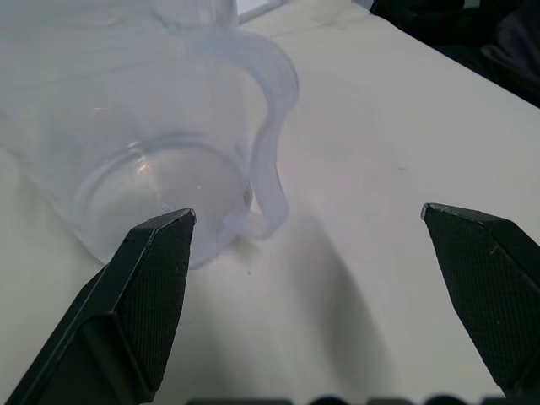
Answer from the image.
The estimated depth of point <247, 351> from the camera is 12.6 cm.
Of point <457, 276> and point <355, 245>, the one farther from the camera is point <355, 245>.
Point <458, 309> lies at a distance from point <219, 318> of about 8.6 cm.
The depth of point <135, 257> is 6.7 cm.
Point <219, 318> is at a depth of 13.4 cm.
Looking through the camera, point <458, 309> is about 8.3 cm away.
